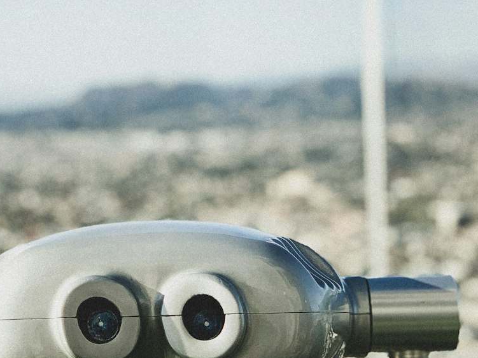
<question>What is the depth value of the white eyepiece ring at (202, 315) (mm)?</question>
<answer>845 millimetres</answer>
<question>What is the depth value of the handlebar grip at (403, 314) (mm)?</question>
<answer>947 millimetres</answer>
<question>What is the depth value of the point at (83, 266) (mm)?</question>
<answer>856 millimetres</answer>
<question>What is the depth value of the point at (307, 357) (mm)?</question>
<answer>864 millimetres</answer>
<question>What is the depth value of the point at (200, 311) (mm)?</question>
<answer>846 millimetres</answer>
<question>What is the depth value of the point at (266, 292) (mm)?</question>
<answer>852 millimetres</answer>
